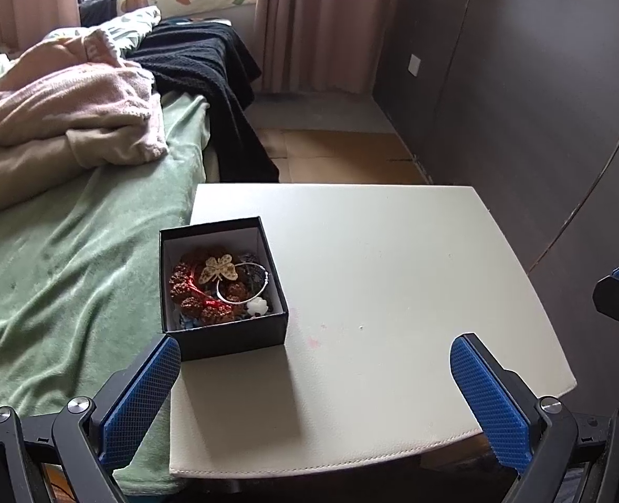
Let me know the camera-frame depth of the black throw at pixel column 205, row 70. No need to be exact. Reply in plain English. The camera depth at the black throw at pixel column 205, row 70 is 68 cm.
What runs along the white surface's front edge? a line of stitching
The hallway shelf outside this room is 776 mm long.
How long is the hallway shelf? 776 mm
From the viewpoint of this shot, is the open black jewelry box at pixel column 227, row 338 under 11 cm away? No
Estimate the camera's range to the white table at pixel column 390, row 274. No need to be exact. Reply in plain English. The photo places the white table at pixel column 390, row 274 at a depth of 37 cm.
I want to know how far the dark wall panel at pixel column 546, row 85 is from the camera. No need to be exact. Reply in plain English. From the look of it, the dark wall panel at pixel column 546, row 85 is 58 cm from the camera.
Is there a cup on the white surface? No, there's no cup there.
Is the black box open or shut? open
